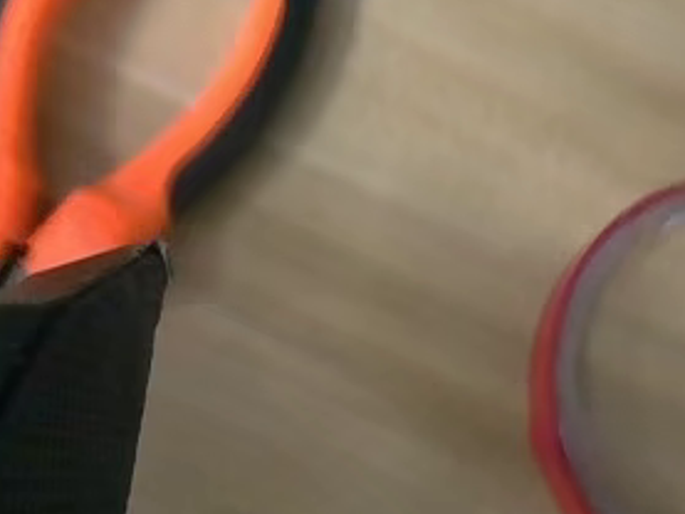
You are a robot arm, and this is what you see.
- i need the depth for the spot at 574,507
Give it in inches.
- 7.3 in
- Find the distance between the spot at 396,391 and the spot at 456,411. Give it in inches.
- 0.5 in
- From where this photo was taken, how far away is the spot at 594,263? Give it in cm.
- 20.0 cm
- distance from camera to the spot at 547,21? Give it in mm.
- 213 mm
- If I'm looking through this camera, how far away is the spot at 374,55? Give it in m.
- 0.206 m
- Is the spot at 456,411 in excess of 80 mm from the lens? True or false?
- True
